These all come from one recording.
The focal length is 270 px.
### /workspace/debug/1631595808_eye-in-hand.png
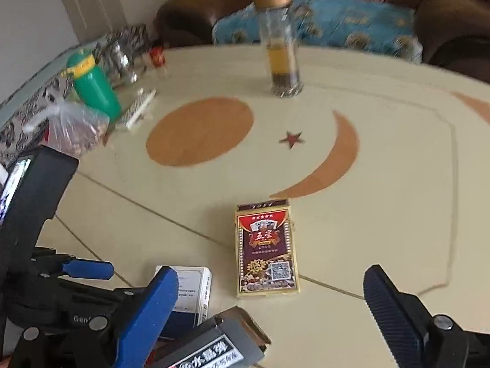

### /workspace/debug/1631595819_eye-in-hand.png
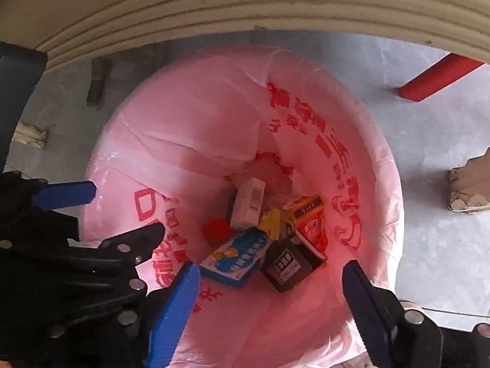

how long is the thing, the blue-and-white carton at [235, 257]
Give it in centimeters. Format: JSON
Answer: {"answer_cm": 9.1}
